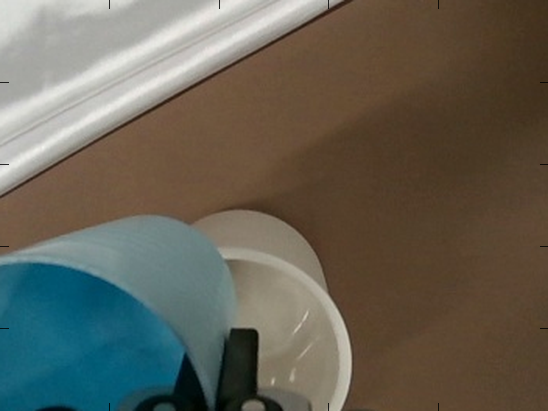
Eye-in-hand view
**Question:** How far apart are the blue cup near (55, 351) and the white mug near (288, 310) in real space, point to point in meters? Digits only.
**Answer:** 0.141

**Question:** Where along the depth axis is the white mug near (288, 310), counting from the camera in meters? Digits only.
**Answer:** 0.308

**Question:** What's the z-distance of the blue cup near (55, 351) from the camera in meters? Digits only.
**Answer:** 0.189

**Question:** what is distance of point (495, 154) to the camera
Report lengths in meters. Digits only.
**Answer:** 0.302

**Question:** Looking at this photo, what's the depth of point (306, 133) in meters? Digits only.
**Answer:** 0.300

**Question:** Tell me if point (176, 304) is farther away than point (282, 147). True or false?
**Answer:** False

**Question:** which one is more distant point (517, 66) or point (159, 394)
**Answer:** point (517, 66)

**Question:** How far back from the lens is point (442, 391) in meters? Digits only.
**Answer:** 0.331

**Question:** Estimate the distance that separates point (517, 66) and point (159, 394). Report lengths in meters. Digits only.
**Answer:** 0.242

